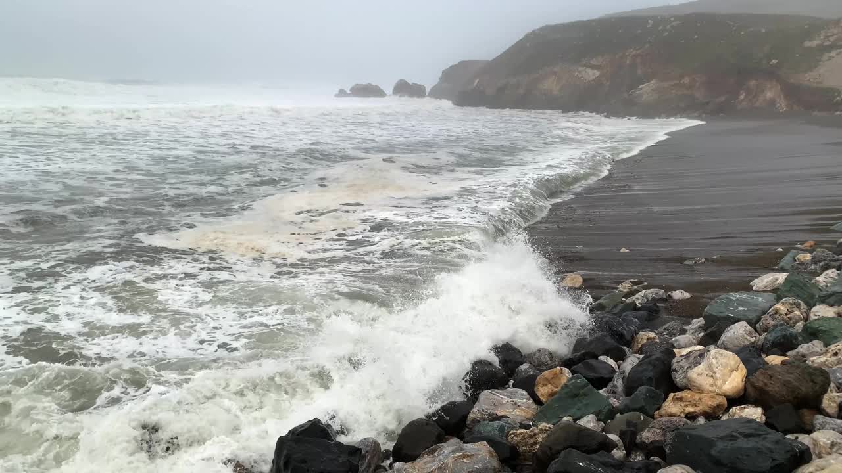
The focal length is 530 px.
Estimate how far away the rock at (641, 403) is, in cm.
424.6
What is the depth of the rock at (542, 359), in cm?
576.6
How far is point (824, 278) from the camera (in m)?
6.336
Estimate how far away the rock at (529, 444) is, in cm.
399.6
